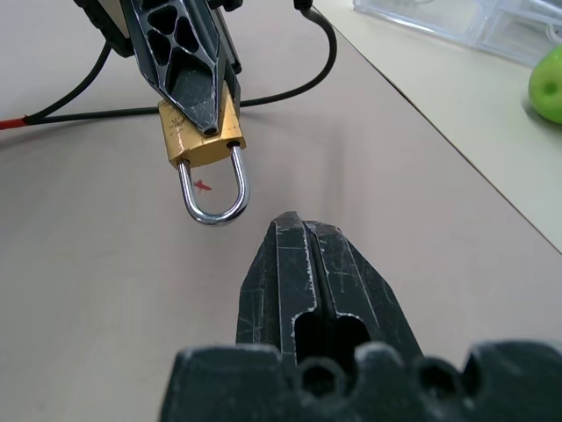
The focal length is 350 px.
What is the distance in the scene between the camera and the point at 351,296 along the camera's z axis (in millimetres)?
65

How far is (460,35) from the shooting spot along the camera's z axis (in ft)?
1.311

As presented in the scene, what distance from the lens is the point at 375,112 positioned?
0.322 meters

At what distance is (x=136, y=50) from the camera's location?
0.113 metres

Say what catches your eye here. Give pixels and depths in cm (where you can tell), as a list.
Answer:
- silvery shackle (216,198)
- brass padlock (190,149): 10.7 cm

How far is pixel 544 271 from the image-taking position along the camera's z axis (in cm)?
23.6

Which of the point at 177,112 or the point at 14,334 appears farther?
the point at 14,334

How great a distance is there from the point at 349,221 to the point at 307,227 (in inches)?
6.67

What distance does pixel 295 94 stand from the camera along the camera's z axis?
0.323 metres

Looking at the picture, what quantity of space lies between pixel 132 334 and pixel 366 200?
0.179 m

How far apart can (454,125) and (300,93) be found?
0.147 m

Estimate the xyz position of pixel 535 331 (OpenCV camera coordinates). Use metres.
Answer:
(0.156, 0.074, 0.210)

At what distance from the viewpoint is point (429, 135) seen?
1.022ft

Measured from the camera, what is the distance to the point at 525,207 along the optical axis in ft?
0.884

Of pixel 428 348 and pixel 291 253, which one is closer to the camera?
pixel 291 253

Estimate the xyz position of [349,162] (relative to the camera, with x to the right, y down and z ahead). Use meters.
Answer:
(0.057, -0.038, 0.282)

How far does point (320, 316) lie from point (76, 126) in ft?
0.962

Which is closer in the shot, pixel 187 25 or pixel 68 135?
pixel 187 25
